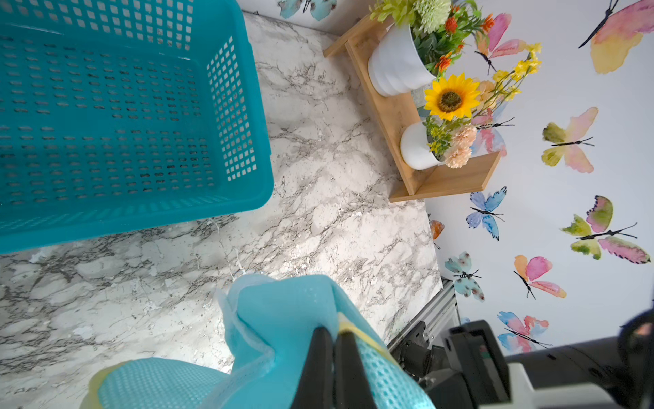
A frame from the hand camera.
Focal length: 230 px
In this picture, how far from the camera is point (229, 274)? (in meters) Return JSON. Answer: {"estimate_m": 0.357}
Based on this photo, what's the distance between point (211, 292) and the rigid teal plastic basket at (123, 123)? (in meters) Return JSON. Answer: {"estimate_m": 0.239}
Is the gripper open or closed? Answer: Closed on the fabric
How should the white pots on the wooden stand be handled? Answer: Gently, keeping them upright
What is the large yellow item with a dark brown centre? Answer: A sunflower, probably artificial
